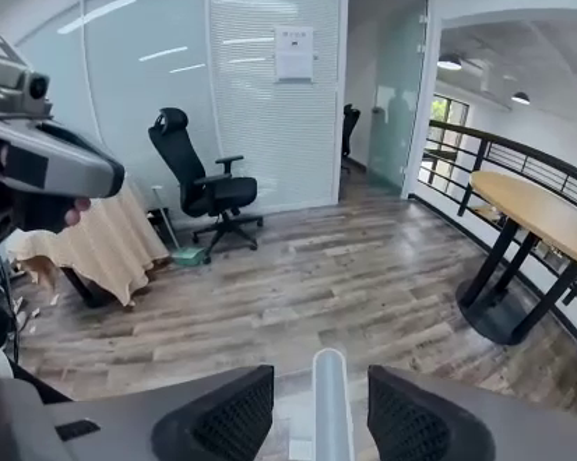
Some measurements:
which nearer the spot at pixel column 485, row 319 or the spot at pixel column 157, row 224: The spot at pixel column 485, row 319
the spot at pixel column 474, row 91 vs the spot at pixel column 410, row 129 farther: The spot at pixel column 474, row 91
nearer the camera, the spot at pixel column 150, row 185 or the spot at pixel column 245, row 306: The spot at pixel column 245, row 306
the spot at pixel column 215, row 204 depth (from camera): 1.49m
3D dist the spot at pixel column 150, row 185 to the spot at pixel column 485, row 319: 2.88m
